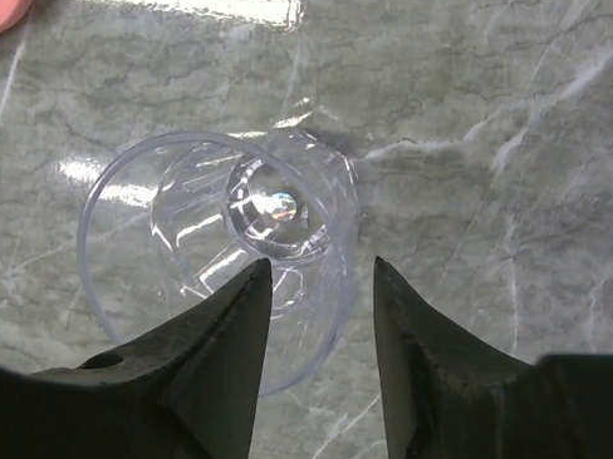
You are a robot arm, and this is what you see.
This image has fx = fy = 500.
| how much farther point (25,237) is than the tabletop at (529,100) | 3.1 inches. |
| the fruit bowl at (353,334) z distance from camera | Not in this picture. |
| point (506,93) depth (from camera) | 7.5 inches. |
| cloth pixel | Not in the image. |
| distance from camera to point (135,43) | 8.7 inches. |
